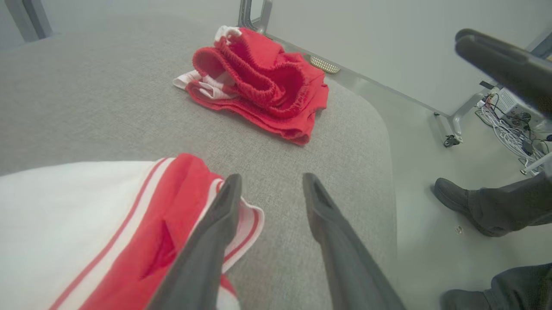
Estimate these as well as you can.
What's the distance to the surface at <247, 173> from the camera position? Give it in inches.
7.8 in, roughly.
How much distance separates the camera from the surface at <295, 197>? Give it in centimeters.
The surface at <295, 197> sits about 20.1 cm away.
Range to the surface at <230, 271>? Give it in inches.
The camera is 5.6 in from the surface at <230, 271>.
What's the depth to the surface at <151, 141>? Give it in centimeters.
Roughly 18.3 cm from the viewpoint.
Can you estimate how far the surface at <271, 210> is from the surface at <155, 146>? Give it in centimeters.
Approximately 11.5 cm.
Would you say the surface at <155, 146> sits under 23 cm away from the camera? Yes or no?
yes
